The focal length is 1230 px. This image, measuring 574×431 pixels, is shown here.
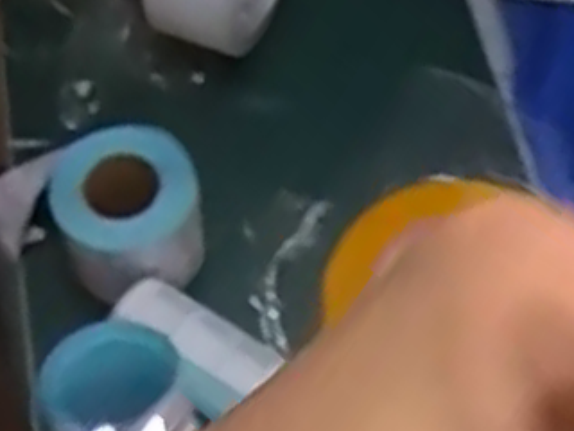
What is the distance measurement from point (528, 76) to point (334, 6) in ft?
0.45

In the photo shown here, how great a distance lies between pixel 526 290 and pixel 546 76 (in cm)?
51.4

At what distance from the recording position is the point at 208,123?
761 millimetres

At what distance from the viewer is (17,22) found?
2.534 feet

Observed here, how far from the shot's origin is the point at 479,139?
0.58 meters

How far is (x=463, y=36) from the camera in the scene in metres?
0.79

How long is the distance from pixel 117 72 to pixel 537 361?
1.959ft

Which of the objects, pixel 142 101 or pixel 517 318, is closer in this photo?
pixel 517 318

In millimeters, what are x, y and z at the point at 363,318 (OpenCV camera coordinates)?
(13, 17, 207)

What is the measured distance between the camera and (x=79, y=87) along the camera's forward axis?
74.4 cm

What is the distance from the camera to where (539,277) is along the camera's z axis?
181 millimetres

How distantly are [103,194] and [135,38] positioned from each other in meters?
0.15

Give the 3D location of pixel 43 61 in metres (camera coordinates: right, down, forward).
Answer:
(-0.150, -0.094, 0.768)

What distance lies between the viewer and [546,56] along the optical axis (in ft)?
2.21

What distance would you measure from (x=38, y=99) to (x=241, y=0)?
0.489 ft

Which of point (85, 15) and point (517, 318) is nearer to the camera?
point (517, 318)

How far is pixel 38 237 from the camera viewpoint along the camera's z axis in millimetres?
684

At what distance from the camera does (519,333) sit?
0.599ft

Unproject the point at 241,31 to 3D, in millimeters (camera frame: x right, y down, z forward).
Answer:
(-27, -106, 722)
